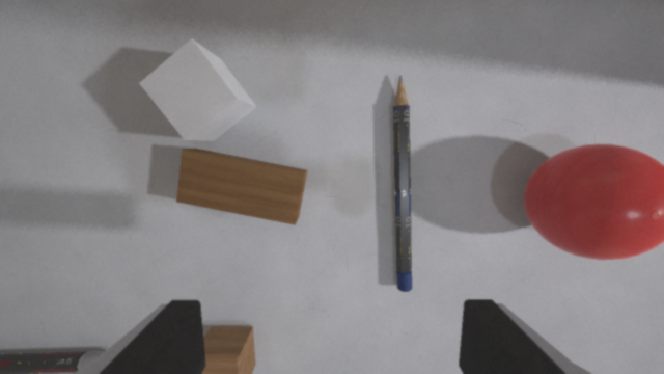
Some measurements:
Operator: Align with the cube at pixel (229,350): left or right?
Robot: Looks like left.
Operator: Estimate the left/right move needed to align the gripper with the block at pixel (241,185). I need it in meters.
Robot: It's 0.050 m left.
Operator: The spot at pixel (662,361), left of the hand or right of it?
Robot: That's right.
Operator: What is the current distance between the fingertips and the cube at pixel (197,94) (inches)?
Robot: It measures 4.7 in.
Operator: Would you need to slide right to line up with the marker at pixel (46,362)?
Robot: Nope
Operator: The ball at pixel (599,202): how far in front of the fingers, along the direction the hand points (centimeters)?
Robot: Around 4.7 cm forward.
